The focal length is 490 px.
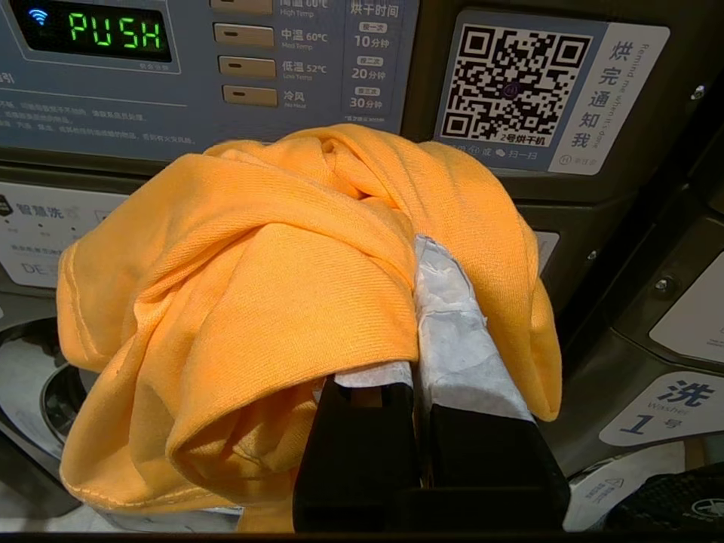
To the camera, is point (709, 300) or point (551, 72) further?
point (709, 300)

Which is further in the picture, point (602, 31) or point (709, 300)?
point (709, 300)

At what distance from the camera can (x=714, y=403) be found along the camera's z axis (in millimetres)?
421

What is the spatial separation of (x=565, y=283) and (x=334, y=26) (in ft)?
0.860

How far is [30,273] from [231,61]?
252mm

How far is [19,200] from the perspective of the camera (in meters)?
0.311

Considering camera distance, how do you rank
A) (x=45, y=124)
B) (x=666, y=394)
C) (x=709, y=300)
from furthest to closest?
1. (x=666, y=394)
2. (x=709, y=300)
3. (x=45, y=124)

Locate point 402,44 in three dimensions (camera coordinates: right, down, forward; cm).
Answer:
(1.9, -10.5, 22.8)

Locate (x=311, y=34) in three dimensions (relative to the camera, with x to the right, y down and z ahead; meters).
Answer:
(-0.023, -0.108, 0.224)

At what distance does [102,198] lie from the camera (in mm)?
305

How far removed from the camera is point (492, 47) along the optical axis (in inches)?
9.17

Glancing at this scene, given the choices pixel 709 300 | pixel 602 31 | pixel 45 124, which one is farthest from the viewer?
pixel 709 300

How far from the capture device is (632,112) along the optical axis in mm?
259

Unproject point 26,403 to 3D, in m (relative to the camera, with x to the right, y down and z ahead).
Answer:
(-0.388, 0.153, 0.566)

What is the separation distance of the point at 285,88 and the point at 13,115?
0.150m

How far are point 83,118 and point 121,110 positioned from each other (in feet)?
0.078

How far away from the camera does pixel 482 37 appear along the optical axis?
22.9 cm

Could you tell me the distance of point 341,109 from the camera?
0.252 metres

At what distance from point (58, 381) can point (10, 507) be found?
2.208 ft

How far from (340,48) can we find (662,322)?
315 mm

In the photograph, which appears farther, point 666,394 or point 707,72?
point 666,394

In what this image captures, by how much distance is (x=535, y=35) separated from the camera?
0.747 feet

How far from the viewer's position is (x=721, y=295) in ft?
1.104
